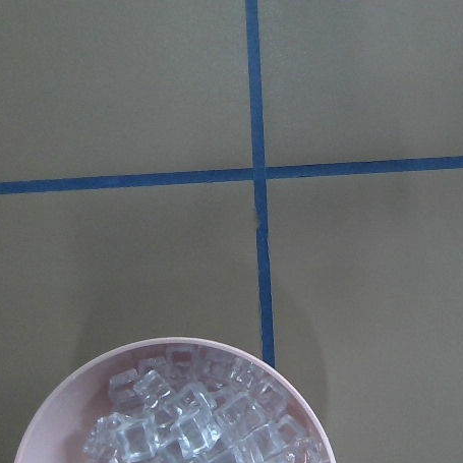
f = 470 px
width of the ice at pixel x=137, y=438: 0.028m
